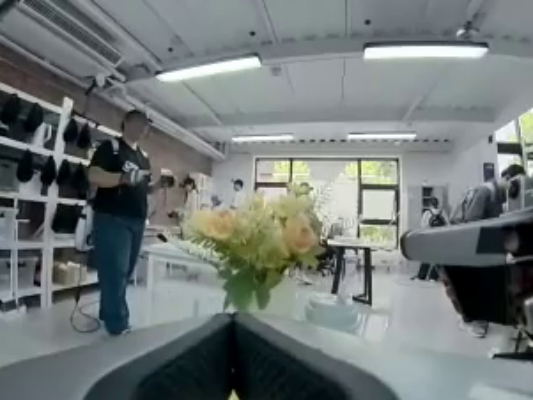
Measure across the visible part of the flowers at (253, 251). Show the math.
True size ≈ 12.8 cm
Endpoints: (215, 264), (321, 231)
Size in pixels = √((321 - 215)² + (264 - 231)²) = 111 px
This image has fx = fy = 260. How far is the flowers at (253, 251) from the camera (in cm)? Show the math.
Distance = focal length × true size / size in pixels = 260 × 12.8 / 111 = 30.0 cm
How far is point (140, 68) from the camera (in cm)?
339.4
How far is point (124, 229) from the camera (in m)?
1.931
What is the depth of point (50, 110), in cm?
217.6
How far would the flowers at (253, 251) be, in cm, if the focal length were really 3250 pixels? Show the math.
Distance = focal length × true size / size in pixels = 3250 × 12.8 / 111 = 374.8 cm
